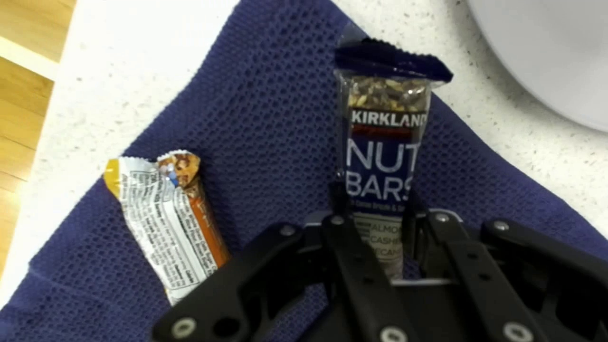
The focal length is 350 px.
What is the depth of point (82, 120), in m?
0.185
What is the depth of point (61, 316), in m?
0.227
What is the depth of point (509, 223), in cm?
12.2
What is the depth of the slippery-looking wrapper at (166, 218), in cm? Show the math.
Real size ≈ 4.2 cm
Endpoints: (134, 236), (205, 199)
Apparent size = √((205 - 134)² + (236 - 199)²) = 80 px
Depth = focal length × real size / apparent size = 350 × 4.2 / 80 = 18.4 cm
